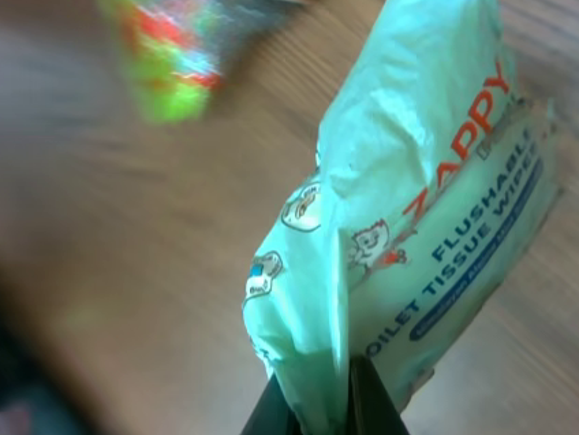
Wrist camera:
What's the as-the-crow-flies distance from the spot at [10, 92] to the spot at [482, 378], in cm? 36.9 cm.
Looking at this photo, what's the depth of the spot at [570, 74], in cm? 16.6 cm.
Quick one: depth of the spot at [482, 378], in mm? 204 mm.
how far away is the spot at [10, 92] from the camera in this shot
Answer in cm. 34.2 cm.
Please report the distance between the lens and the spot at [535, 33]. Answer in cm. 17.0 cm.
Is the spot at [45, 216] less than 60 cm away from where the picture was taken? Yes.
